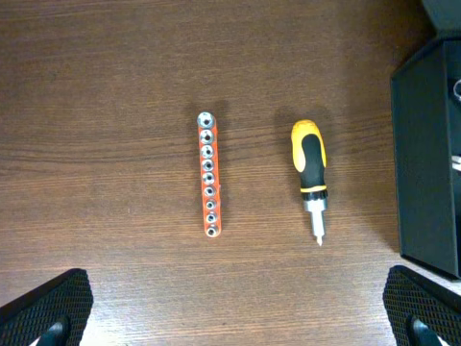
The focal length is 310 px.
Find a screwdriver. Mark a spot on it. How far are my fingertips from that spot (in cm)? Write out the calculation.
Where the fingertips would meet: pixel (236, 284), depth ~ 9.5 cm
Screwdriver: pixel (308, 144), depth ~ 28.2 cm
Forward = object depth - fingertip depth = 28.2 - 9.5 = 18.7 cm
Right of the fingertips ~ 6.3 cm
Down from the fingertips ~ -6.0 cm
Total distance = sqrt(forward**2 + right**2 + down**2) = sqrt(18.7**2 + 6.3**2 + (-6.0)**2) = 20.6 cm
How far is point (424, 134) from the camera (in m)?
0.260
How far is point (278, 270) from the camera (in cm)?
31.0
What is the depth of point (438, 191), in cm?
24.4
